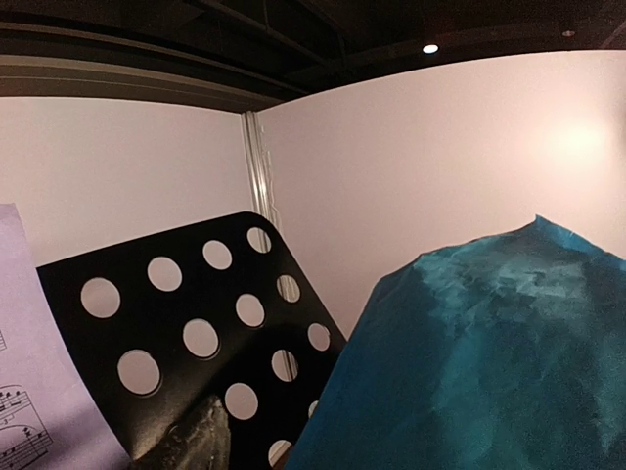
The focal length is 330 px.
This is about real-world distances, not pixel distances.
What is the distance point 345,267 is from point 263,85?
3.33m

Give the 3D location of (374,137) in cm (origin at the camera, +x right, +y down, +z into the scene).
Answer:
(11.6, -23.6, 69.4)

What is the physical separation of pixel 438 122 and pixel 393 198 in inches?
7.54

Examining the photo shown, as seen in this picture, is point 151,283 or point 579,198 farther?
point 579,198

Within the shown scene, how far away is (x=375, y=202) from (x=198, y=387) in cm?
62.4

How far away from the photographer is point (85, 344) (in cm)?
12.4

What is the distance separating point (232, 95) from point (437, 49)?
221.0cm

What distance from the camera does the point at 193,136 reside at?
0.65m

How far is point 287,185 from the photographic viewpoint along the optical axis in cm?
82.6

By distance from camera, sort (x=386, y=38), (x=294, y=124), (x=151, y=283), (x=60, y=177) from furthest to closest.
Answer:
(x=386, y=38)
(x=294, y=124)
(x=60, y=177)
(x=151, y=283)

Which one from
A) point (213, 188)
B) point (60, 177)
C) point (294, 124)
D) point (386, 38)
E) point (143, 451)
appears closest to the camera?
point (143, 451)

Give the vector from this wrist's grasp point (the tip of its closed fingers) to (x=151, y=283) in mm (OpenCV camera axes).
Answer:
(-97, -31, 75)

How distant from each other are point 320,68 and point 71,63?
2604mm

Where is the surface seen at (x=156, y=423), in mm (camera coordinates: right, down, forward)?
(-79, 85, 129)

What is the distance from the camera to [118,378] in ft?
0.42

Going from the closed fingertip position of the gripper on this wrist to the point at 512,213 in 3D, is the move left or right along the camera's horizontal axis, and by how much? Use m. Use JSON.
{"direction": "right", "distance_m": 0.385}

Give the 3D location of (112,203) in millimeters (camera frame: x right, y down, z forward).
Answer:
(-356, -71, 483)

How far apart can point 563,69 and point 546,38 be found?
2.91 metres

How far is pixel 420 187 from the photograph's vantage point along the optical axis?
67.1cm

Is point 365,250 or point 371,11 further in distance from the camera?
point 371,11

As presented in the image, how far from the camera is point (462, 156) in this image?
0.61 meters

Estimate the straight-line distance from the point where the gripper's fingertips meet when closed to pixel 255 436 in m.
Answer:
0.10

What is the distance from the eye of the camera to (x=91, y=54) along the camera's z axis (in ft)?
6.03

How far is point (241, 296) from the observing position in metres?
0.21

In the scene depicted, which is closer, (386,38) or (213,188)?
(213,188)

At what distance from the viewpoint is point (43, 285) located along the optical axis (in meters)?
0.12

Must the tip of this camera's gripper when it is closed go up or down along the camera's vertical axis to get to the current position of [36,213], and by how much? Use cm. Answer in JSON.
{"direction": "up", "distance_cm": 9.9}
